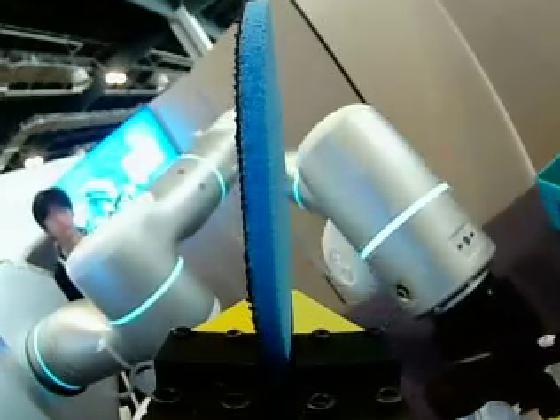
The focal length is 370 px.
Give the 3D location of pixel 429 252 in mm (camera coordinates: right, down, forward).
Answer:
(112, 34, 264)

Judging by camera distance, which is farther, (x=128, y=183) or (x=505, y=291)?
(x=128, y=183)

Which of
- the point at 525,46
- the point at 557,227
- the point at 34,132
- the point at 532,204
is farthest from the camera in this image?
the point at 34,132

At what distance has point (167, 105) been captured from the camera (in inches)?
78.75

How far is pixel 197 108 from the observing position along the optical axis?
202.3 centimetres

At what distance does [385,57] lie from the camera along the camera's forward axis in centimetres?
157.0

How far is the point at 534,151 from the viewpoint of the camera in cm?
173.7

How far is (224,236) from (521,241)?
1606 mm

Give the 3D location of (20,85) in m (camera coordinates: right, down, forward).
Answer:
(-4.092, -1.782, 4.571)

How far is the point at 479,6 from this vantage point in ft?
4.982

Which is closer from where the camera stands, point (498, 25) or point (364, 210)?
point (364, 210)

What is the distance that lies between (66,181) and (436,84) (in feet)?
7.128

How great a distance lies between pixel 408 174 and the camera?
28.6 centimetres

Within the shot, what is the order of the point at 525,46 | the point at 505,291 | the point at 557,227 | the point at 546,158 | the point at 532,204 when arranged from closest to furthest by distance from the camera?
the point at 505,291, the point at 557,227, the point at 532,204, the point at 525,46, the point at 546,158

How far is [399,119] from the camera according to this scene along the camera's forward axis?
1608mm

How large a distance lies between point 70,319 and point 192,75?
1814 mm

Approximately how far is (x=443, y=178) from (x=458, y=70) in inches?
22.30

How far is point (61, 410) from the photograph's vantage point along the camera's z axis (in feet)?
1.324

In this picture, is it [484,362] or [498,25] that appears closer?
[484,362]

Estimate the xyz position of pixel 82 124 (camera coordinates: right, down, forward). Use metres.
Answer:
(-3.509, -1.404, 5.819)

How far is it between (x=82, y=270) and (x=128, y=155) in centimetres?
171.7

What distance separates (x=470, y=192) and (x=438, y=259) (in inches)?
65.81

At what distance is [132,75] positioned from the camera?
600.6cm
